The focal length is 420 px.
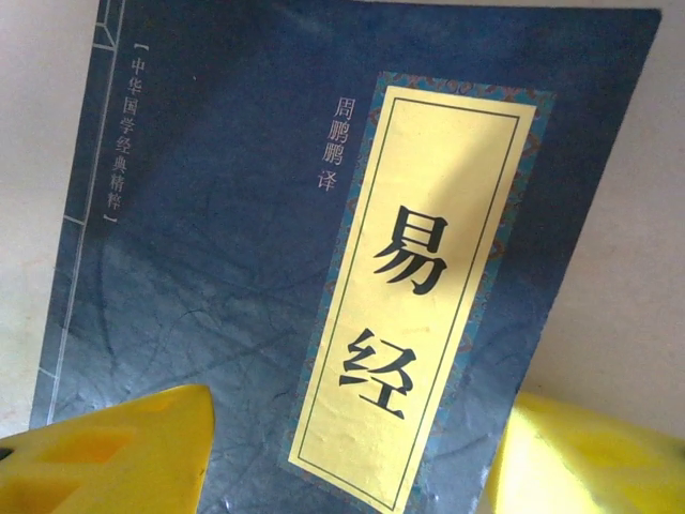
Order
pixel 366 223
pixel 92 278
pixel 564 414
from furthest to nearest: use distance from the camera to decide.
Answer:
pixel 92 278, pixel 366 223, pixel 564 414

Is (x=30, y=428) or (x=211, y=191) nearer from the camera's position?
(x=211, y=191)

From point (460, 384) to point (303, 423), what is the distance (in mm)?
42

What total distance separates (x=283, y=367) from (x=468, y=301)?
50 mm

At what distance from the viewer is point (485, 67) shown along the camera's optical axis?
0.288 ft

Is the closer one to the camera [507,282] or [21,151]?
[507,282]

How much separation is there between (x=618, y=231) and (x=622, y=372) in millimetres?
30

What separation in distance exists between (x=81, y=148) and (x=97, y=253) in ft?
0.11

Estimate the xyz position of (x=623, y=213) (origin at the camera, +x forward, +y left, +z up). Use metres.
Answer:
(0.086, -0.058, 0.009)

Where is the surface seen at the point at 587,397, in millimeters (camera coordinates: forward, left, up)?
(91, -54, -31)

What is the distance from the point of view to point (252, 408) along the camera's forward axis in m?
0.11

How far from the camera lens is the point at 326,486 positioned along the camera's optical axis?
10.7 centimetres

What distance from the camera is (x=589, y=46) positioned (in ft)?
0.27

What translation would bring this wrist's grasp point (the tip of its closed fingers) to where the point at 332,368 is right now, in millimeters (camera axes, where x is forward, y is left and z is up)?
(10, 3, 6)

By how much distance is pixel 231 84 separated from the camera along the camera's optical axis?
109 millimetres

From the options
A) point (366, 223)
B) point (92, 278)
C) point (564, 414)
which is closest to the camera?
point (564, 414)

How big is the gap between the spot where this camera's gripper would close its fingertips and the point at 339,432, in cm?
1.5

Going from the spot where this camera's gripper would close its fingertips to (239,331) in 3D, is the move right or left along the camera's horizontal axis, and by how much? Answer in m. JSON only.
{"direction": "left", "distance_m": 0.029}

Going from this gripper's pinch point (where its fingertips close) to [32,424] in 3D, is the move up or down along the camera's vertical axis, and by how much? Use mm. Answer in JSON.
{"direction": "down", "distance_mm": 25}

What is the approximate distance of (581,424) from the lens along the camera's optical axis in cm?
7.2

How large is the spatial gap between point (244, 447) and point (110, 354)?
53 mm

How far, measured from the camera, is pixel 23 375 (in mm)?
145

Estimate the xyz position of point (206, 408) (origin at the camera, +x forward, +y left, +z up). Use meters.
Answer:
(0.090, 0.029, -0.033)

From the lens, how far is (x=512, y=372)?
0.289ft

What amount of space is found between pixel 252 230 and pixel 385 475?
6.9 centimetres

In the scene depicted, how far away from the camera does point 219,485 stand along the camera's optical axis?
0.391 feet

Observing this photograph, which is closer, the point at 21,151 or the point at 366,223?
the point at 366,223
